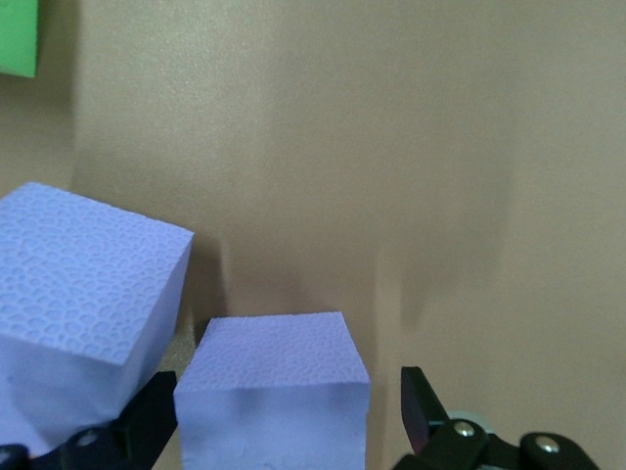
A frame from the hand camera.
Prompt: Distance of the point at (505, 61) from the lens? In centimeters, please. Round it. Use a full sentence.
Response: Looking through the camera, the point at (505, 61) is about 16 centimeters away.

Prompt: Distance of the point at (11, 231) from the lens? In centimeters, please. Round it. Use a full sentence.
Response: Looking through the camera, the point at (11, 231) is about 11 centimeters away.

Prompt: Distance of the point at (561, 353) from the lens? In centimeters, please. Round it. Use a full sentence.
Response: Looking through the camera, the point at (561, 353) is about 19 centimeters away.

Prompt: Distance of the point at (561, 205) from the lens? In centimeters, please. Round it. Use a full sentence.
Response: Looking through the camera, the point at (561, 205) is about 18 centimeters away.

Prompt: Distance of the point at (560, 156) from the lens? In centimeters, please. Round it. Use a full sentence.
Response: Looking through the camera, the point at (560, 156) is about 17 centimeters away.

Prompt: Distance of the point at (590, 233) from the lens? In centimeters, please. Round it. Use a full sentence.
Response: Looking through the camera, the point at (590, 233) is about 18 centimeters away.

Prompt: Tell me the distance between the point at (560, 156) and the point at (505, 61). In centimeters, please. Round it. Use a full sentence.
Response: Between the point at (560, 156) and the point at (505, 61), the distance is 5 centimeters.

